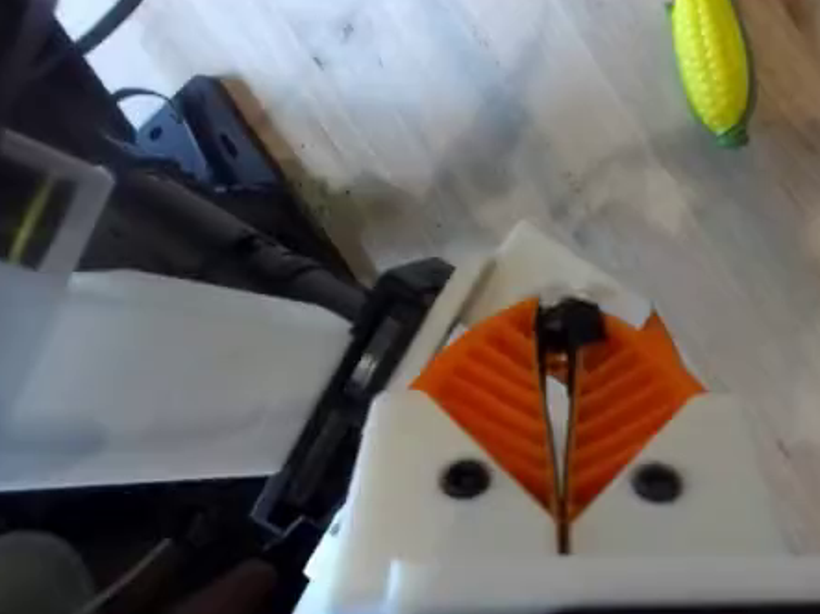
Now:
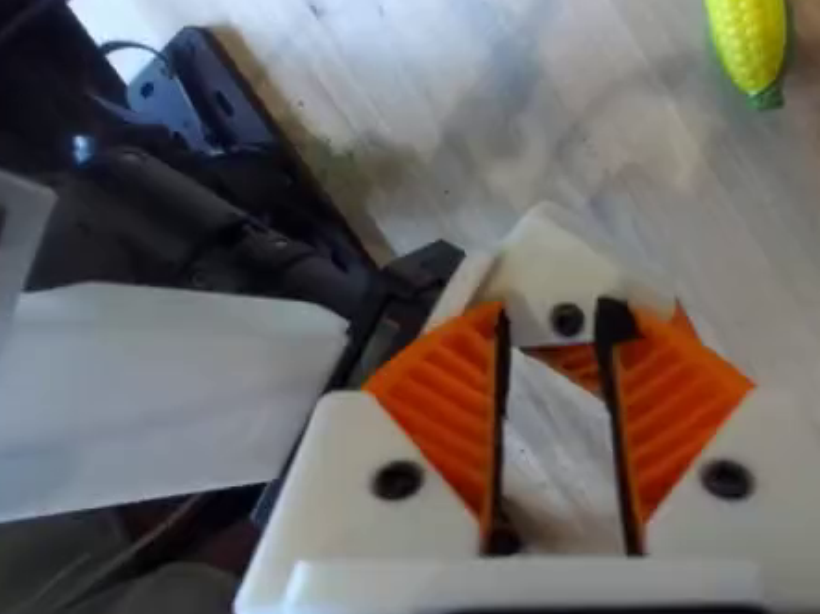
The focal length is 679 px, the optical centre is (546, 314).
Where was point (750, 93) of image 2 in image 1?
[718, 132]
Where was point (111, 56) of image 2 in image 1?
[123, 103]
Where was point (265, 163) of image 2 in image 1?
[266, 200]
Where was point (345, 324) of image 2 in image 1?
[349, 325]
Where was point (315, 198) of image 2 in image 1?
[313, 234]
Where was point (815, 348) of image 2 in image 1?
[787, 370]
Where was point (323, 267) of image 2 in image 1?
[327, 278]
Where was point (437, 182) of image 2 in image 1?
[430, 217]
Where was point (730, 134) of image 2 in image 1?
[701, 171]
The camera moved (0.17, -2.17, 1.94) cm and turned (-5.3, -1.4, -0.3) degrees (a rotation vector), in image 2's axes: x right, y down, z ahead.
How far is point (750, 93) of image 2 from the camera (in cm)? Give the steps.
Same point in image 1: (718, 132)
Lens distortion: small
Without the rotation = (718, 132) rotated by (5.3, 1.4, 0.3) degrees = (742, 62)
Shift in y = 62 - 93 = -31 px
Pixels from centre = 62 - 314 = -252 px
Depth = (focal length * move down - pixels from centre * move ahead) / shift = (679 * (-2.17) - (-252) * 1.94) / (-31) = (-1473.43 - (-488.88)) / (-31) = -984.55 / (-31) = 31.8 cm
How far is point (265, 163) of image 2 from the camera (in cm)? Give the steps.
Same point in image 1: (266, 200)
Lens distortion: small
Without the rotation = (266, 200) rotated by (5.3, 1.4, 0.3) degrees = (281, 134)
Shift in y = 134 - 163 = -29 px
Pixels from centre = 134 - 314 = -180 px
Depth = (focal length * move down - pixels from centre * move ahead) / shift = (679 * (-2.17) - (-180) * 1.94) / (-29) = (-1473.43 - (-349.2)) / (-29) = -1124.23 / (-29) = 38.8 cm
